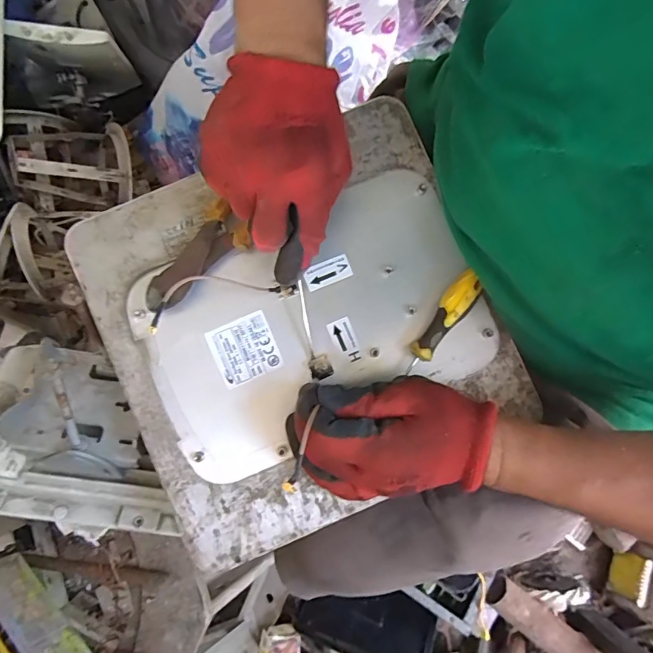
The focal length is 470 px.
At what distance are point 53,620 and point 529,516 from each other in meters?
0.449

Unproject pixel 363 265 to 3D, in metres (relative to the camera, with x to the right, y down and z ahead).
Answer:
(0.030, -0.050, 0.384)

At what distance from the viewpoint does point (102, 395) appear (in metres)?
0.444

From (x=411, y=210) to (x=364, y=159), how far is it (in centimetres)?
5.8

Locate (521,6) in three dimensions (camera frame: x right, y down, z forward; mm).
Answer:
(101, -167, 241)

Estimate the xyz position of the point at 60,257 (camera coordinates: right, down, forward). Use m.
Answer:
(-0.499, -0.129, 0.875)

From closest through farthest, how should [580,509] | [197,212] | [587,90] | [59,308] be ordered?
[587,90], [580,509], [197,212], [59,308]

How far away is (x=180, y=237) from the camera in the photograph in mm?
384

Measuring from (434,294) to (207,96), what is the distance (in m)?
0.512

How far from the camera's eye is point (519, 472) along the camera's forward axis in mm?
307

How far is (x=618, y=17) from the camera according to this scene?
0.695ft

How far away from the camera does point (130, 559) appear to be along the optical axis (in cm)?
46.8

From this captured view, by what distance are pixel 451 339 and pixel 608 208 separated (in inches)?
6.07

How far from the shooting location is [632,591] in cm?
71.0

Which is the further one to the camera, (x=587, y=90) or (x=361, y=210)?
(x=361, y=210)

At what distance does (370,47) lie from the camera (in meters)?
0.746

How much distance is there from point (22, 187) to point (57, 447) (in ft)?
2.020

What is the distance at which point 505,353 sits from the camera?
38.1cm

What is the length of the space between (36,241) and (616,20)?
37.88 inches

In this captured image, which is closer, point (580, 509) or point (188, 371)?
point (580, 509)

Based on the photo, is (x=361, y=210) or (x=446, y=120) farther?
(x=361, y=210)

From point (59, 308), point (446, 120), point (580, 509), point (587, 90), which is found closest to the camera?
point (587, 90)

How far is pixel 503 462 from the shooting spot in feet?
1.014
